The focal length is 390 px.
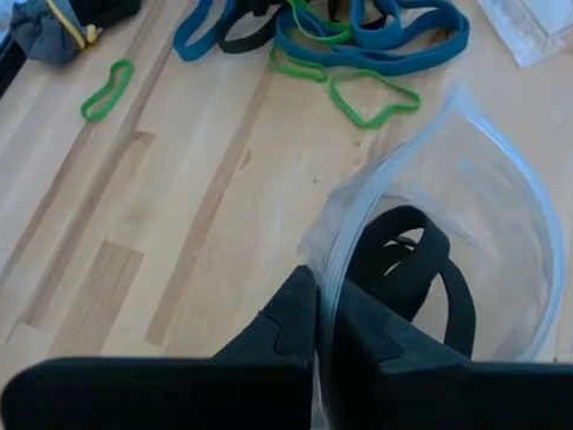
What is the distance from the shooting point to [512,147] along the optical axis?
248 millimetres

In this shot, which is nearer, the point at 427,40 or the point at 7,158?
the point at 427,40

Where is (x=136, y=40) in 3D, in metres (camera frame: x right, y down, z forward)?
(-0.156, -0.182, 0.393)

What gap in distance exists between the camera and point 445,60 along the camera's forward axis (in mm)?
288

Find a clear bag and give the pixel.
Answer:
(479, 203)

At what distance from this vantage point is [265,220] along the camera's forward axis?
0.905 feet

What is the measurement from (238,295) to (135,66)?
26.3 centimetres

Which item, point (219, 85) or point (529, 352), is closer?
point (529, 352)

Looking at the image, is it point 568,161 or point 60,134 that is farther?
point 60,134

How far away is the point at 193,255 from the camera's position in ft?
0.915

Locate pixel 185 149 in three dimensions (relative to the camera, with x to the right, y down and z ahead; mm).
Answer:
(-85, -54, 319)

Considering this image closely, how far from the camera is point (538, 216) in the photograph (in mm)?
214

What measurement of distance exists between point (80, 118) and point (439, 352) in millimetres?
399

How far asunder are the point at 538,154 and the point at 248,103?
211 mm

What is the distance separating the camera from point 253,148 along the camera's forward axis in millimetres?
303

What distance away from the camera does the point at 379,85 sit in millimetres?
298

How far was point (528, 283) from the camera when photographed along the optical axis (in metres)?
0.207

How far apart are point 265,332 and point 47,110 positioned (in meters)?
0.423
